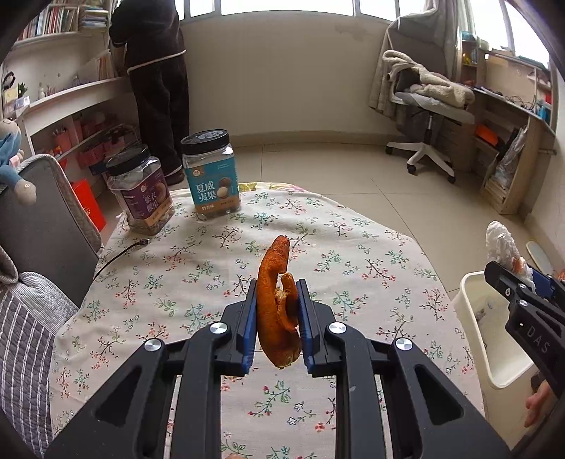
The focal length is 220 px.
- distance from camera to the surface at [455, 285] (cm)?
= 53
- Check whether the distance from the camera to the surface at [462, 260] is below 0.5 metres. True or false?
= false
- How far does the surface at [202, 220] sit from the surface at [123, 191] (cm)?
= 17
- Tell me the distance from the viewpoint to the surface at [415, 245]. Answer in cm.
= 34
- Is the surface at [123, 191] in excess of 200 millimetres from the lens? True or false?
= true
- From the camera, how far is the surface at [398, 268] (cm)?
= 30
